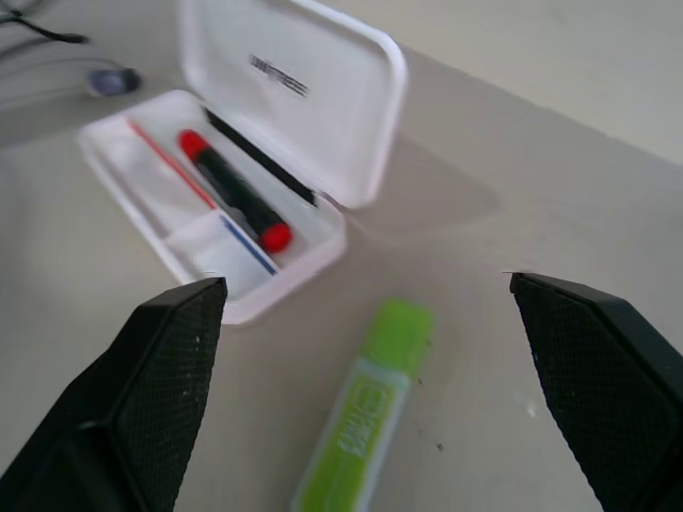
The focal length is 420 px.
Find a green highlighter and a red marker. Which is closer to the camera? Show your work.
Green highlighter: at (343, 472), depth ≈ 15.1 cm
Red marker: at (273, 234), depth ≈ 22.1 cm
Compare the depths: 15.1 < 22.1
Closer to the camera: green highlighter
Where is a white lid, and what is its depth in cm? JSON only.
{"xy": [304, 79], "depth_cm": 22.3}
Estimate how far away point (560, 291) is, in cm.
8.4
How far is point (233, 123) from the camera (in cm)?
28.8
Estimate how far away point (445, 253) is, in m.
0.23
